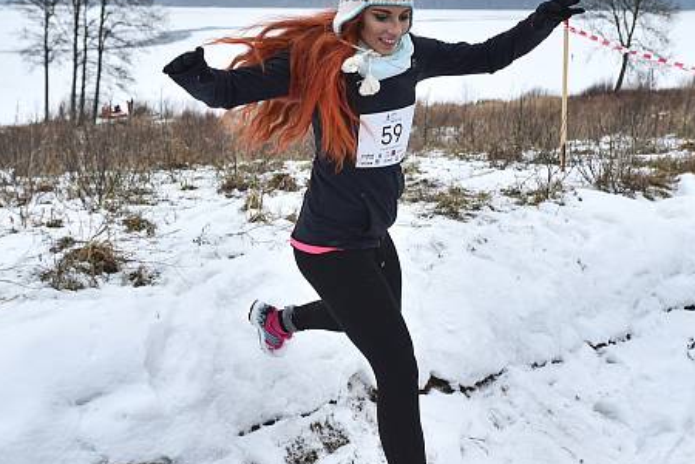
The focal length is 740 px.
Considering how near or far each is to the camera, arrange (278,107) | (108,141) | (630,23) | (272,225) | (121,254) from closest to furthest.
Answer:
(278,107) < (121,254) < (272,225) < (108,141) < (630,23)

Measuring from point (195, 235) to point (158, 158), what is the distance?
325 cm

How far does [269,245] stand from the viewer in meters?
4.80

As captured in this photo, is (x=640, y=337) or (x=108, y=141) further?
(x=108, y=141)

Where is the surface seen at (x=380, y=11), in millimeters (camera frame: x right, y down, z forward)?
(127, -850, 2842)

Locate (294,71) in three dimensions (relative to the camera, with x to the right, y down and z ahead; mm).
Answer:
(-206, -616, 2827)

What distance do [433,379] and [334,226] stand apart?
1564 millimetres

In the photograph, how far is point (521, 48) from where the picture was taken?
11.3 feet

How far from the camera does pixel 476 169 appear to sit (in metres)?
7.44

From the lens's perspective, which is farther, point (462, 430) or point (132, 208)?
point (132, 208)

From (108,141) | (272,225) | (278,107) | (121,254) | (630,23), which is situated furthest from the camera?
(630,23)

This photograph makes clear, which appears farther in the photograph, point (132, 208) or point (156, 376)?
point (132, 208)

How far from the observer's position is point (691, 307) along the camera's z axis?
17.8 ft

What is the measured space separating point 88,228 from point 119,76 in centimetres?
3693

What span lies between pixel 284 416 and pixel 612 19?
54.6 metres

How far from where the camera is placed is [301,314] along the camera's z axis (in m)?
3.59

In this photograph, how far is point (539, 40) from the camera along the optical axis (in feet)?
11.5

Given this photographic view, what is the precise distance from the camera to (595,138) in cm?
962

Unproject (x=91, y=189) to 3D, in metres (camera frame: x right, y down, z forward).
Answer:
(-2.09, -0.35, 5.95)

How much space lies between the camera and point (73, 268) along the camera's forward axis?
13.5 ft

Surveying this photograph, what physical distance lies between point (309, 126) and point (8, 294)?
200 cm

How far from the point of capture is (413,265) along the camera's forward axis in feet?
15.8

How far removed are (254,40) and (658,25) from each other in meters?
66.9
